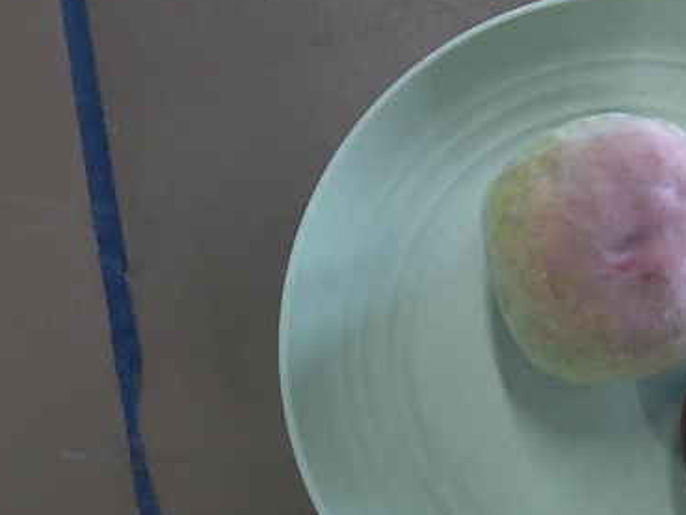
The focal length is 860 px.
Which object, the surface at <302, 385> or the surface at <409, 6>, has more distance to the camera? Answer: surface at <409, 6>
How far from the surface at <409, 6> is the surface at <140, 257>? Give it in m. Answer: 0.14
Please report the distance between the lens and the surface at <367, 313>. Give it in m. Answer: 0.29
Is the surface at <140, 257> set back farther from the camera than the surface at <677, 177>? Answer: Yes.
